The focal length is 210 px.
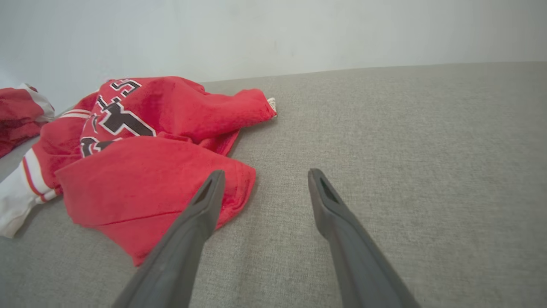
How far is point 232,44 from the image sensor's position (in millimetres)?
515

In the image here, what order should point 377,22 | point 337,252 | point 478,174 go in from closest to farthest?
point 337,252 → point 478,174 → point 377,22

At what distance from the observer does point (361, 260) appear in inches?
2.47

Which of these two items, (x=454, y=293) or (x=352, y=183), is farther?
(x=352, y=183)

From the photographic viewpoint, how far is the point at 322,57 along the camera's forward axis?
0.49 metres

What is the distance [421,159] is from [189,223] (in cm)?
17.7

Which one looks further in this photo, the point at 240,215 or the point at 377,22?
the point at 377,22

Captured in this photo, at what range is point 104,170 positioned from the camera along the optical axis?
0.490 ft

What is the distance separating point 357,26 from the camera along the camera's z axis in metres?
0.44

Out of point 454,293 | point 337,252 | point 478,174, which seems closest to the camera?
point 337,252

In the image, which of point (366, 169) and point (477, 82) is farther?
point (477, 82)

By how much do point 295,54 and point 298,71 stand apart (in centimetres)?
4.0

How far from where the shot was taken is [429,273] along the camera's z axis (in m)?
0.11

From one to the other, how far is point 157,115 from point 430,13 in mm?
524

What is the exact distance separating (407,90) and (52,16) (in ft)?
3.00

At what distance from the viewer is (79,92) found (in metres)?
0.73

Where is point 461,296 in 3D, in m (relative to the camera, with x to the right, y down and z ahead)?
(0.100, 0.075, 0.104)

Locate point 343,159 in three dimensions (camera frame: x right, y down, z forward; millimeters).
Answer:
(61, 6, 179)

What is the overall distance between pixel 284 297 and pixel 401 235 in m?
0.08

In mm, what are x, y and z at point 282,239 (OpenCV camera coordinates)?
(7, 58, 140)

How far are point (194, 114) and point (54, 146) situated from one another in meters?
0.19

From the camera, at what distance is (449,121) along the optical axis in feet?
0.64

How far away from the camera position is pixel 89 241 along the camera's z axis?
0.17m
